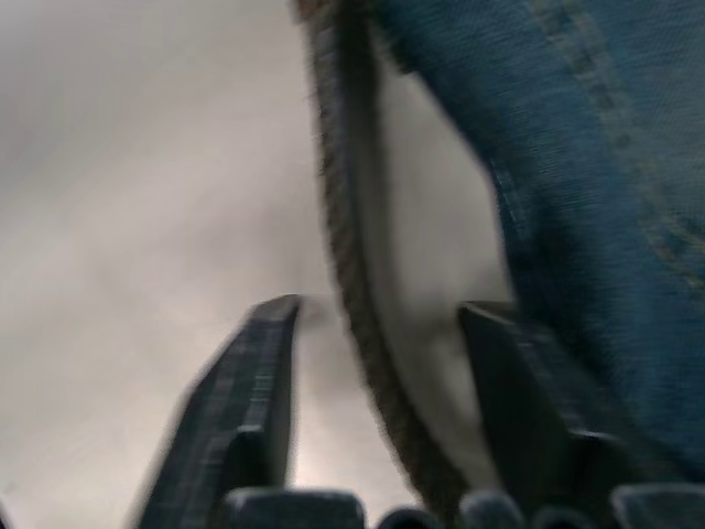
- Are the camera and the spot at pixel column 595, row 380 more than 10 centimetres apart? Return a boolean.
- false
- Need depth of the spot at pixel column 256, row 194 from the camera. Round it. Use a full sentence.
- The distance from the camera to the spot at pixel column 256, row 194 is 11 centimetres.
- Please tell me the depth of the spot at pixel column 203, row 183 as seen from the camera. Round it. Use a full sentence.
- The picture puts the spot at pixel column 203, row 183 at a depth of 11 centimetres.
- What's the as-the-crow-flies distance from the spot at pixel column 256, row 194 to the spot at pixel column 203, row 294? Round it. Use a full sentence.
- The 3D distance between the spot at pixel column 256, row 194 and the spot at pixel column 203, row 294 comes to 3 centimetres.
